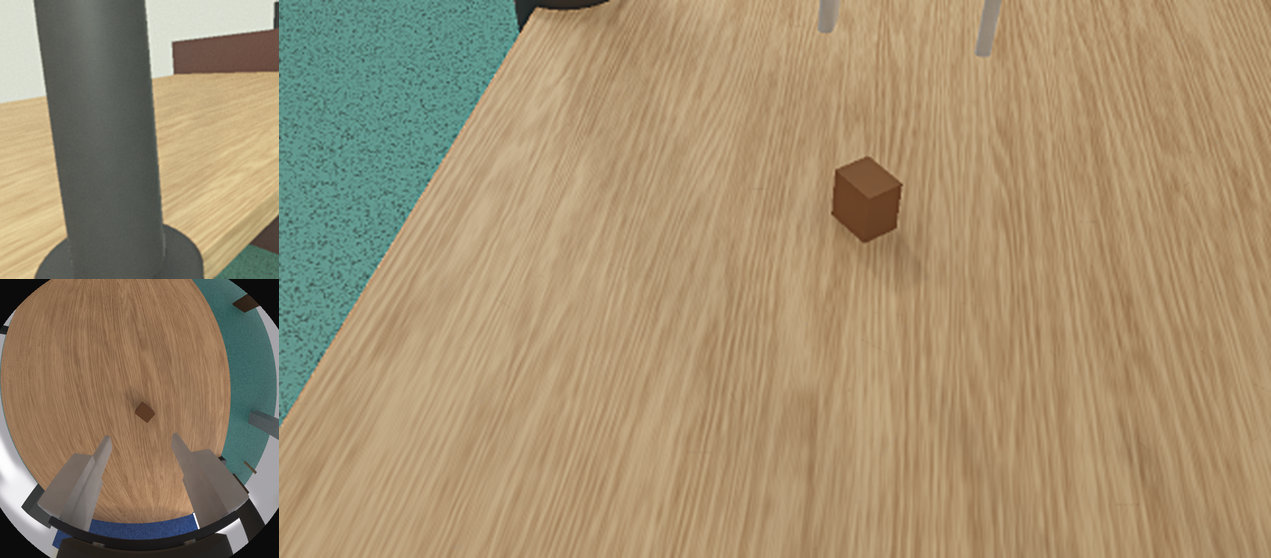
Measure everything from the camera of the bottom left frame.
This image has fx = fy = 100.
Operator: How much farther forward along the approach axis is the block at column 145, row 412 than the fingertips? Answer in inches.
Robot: The block at column 145, row 412: 3.3 in.
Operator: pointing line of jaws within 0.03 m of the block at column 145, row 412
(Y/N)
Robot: Y.
